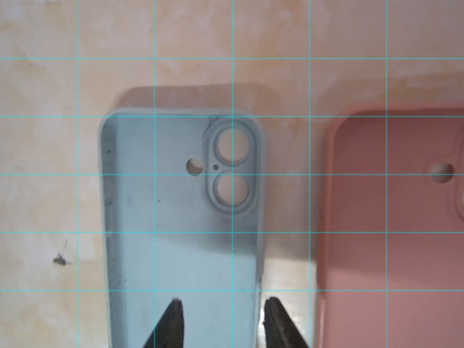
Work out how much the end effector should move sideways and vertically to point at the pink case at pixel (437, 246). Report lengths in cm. right 8.2 centimetres, up 2.1 centimetres
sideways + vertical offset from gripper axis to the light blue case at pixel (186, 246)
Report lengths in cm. left 1.9 centimetres, up 0.7 centimetres
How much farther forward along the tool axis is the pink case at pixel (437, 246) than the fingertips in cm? 1.2 centimetres
